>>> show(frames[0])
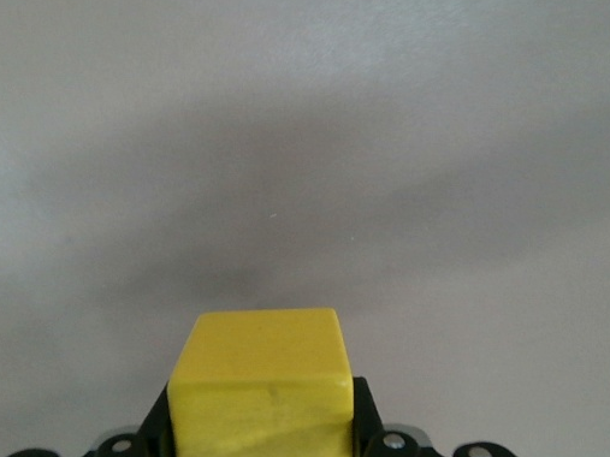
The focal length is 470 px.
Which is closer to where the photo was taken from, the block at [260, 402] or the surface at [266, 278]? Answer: the block at [260, 402]
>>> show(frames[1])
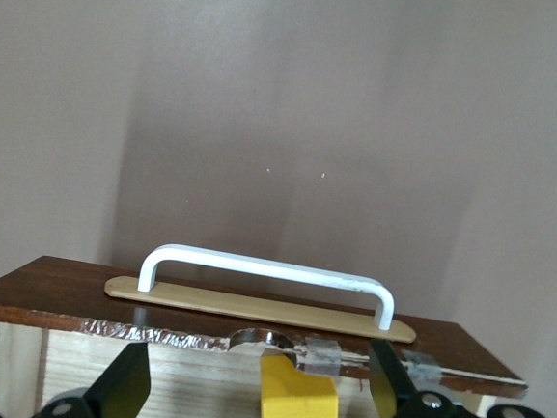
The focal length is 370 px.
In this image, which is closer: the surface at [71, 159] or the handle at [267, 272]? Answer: the handle at [267, 272]
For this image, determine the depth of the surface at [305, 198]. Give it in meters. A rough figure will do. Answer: 0.38 metres
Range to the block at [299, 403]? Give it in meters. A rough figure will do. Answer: 0.23 metres
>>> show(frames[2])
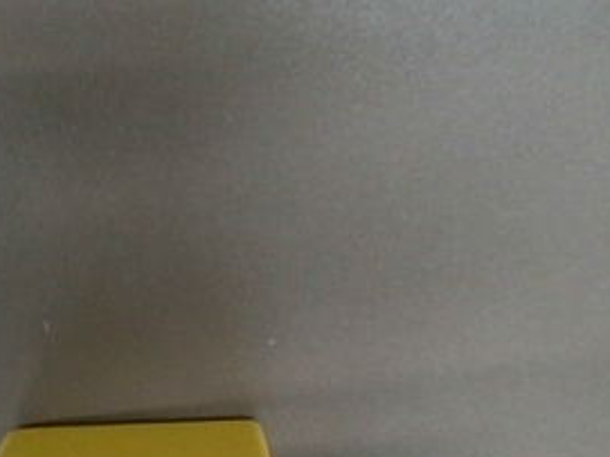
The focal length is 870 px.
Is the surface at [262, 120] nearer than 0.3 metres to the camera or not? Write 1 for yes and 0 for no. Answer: 1
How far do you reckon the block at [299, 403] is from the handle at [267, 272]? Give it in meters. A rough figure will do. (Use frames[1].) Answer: 0.08 metres
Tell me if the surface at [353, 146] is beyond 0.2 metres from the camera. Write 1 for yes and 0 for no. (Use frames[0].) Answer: 1
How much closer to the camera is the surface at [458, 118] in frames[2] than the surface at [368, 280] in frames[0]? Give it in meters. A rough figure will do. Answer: 0.11 metres
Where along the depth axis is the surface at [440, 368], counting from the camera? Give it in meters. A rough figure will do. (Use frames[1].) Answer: 0.22 metres
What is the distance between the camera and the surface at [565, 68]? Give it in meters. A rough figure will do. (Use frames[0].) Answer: 0.24 metres
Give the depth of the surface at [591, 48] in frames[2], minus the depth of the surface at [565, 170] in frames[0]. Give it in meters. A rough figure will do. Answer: -0.09 metres
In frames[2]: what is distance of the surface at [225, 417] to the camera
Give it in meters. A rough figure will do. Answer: 0.17 metres
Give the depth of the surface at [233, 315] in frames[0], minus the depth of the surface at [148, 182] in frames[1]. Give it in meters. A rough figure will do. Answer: -0.20 metres
